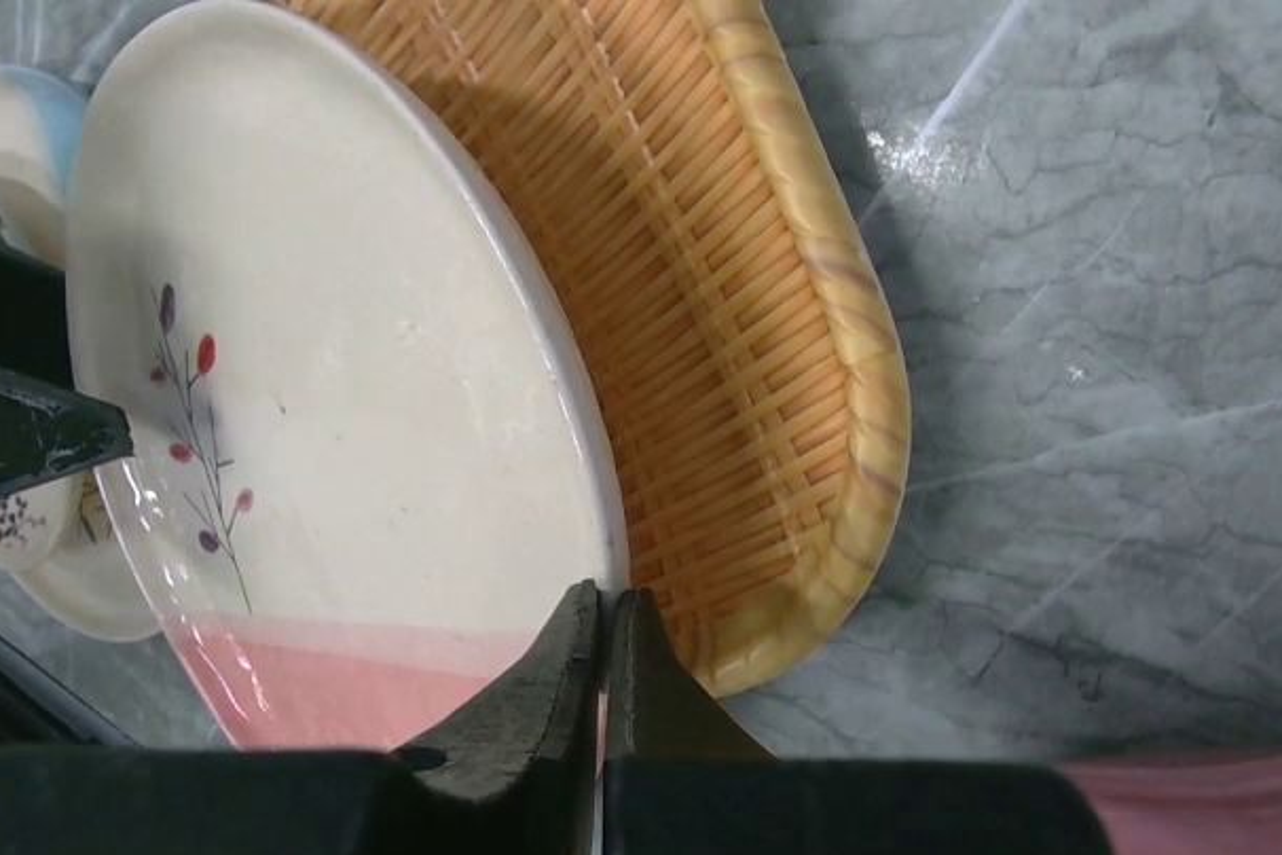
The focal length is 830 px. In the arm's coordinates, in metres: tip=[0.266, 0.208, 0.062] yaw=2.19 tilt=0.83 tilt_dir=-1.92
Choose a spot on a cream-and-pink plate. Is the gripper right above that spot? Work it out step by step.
Cream-and-pink plate: pixel (367, 487)
Spot straight below the gripper: (693, 564)
Gap right in the image ≈ -0.079 m
Gap up in the image ≈ 0.011 m
Image right, in the arm's axes = (cos(yaw), sin(yaw)) = (cos(2.19), sin(2.19)) = (-0.580, 0.814)
Image up, in the arm's axes = (-sin(yaw), cos(yaw)) = (-0.814, -0.580)
Move = gap right · image right + gap up · image up = -0.079 · (-0.580, 0.814) + 0.011 · (-0.814, -0.580) = (0.037, -0.071) m
Target = tip + move = (0.266, 0.208) + (0.037, -0.071) = (0.303, 0.137) m
Length of the move = √(0.037² + (-0.071)²) = 0.080 m
Lined up (within 0.02 m)? 0.080 ≥ 0.02, so no
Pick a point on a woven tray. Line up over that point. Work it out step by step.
Woven tray: pixel (639, 128)
Spot straight below the gripper: (693, 564)
Gap right in the image ≈ -0.014 m
Gap up in the image ≈ 0.087 m
Image right, in the arm's axes = (cos(yaw), sin(yaw)) = (cos(2.19), sin(2.19)) = (-0.580, 0.814)
Image up, in the arm's axes = (-sin(yaw), cos(yaw)) = (-0.814, -0.580)
Move = gap right · image right + gap up · image up = -0.014 · (-0.580, 0.814) + 0.087 · (-0.814, -0.580) = (-0.063, -0.062) m
Target = tip + move = (0.266, 0.208) + (-0.063, -0.062) = (0.203, 0.146) m
Length of the move = √((-0.063)² + (-0.062)²) = 0.088 m
Lined up to begin with (within 0.02 m)? 0.088 ≥ 0.02, so no
